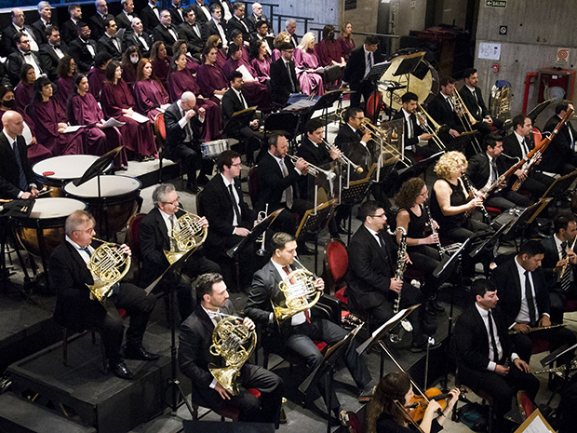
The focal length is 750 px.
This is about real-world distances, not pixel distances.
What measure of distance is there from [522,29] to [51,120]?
8.87 metres

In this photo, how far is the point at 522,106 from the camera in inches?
540

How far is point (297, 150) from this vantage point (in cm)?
861

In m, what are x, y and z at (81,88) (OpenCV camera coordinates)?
(-2.44, -1.50, 8.77)

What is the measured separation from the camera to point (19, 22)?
10968 millimetres

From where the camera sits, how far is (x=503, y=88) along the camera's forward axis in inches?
464

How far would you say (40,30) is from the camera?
11471 mm

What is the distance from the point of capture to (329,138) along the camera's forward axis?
36.9 feet

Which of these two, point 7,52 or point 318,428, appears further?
point 7,52

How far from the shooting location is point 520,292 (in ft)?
21.2

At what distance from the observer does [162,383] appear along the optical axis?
566 centimetres

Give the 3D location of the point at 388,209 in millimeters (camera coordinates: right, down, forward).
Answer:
(1081, -70, 8104)

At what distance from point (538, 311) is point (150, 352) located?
10.9 feet

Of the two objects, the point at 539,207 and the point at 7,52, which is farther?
the point at 7,52

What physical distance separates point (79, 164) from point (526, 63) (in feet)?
30.2

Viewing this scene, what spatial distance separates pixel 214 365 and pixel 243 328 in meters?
0.34

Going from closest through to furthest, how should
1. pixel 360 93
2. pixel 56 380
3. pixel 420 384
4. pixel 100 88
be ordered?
pixel 56 380 → pixel 420 384 → pixel 100 88 → pixel 360 93

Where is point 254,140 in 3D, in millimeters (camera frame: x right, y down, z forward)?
(-433, -972, 9525)

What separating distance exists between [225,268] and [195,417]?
1966mm

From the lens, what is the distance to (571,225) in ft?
23.3

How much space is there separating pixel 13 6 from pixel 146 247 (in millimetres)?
8229

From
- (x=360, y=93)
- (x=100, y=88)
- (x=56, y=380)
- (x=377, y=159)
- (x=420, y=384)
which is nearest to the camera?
(x=56, y=380)

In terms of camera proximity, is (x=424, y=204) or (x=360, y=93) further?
(x=360, y=93)
